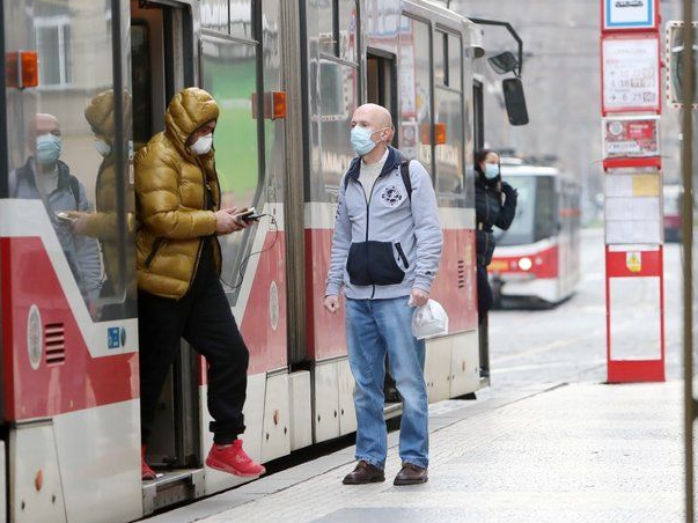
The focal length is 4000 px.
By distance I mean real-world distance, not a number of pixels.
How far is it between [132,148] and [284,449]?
11.8 feet

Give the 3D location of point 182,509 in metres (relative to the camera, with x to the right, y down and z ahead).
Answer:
(-0.76, 1.14, 18.34)

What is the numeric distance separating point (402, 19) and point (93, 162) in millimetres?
11049

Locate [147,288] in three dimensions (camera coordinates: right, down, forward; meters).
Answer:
(-0.90, 0.12, 17.94)

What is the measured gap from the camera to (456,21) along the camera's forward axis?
30919mm

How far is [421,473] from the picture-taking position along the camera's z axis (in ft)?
64.8

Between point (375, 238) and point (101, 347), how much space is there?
307 centimetres

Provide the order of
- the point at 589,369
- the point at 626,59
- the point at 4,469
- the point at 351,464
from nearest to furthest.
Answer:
1. the point at 4,469
2. the point at 351,464
3. the point at 626,59
4. the point at 589,369

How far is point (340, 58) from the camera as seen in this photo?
80.7 ft

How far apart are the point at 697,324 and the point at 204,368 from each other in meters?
7.44

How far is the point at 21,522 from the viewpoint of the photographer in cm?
1510

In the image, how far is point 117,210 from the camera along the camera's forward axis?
56.8ft

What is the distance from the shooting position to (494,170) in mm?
34617

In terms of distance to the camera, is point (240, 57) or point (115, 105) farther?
point (240, 57)

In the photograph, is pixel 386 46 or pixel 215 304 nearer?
pixel 215 304

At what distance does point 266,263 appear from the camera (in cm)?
2134

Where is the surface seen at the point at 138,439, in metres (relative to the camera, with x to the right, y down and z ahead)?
(-0.91, 0.77, 17.30)

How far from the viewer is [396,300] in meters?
19.5

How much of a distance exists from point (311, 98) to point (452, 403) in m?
9.02

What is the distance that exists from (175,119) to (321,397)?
5.43 m

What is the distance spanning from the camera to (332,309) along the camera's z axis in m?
19.2

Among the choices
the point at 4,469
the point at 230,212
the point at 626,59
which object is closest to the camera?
the point at 4,469
